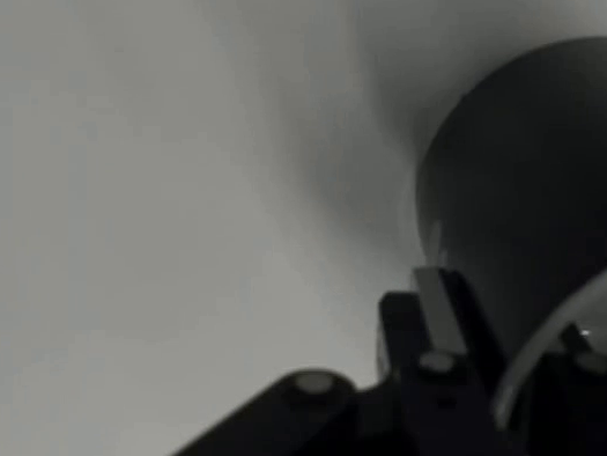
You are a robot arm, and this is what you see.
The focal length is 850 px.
Tell me how far into the scene the spot at pixel (x=238, y=308) sits, measured from the camera. Tell me briefly.
24.0 cm.
Please tell me the depth of the spot at pixel (x=565, y=220) as seen from the camera. Tell me briefly.
Looks like 13.5 cm.
Let me check the distance from the spot at pixel (x=386, y=93) to the spot at pixel (x=565, y=220). Answer in a sentence.
I'd say 8.3 cm.
Tell me if the spot at pixel (x=226, y=333) is nearer to the camera than 50 cm.
Yep
I wonder if the spot at pixel (x=271, y=368) is further away from the camera than the spot at pixel (x=386, y=93).
Yep
What's the z-distance of the spot at pixel (x=39, y=183) from the camera? Tell me briefly.
22.5 cm.
From where this photo was taken, how far away is the spot at pixel (x=194, y=148)? Tell me briefly.
Depth: 21.8 cm.
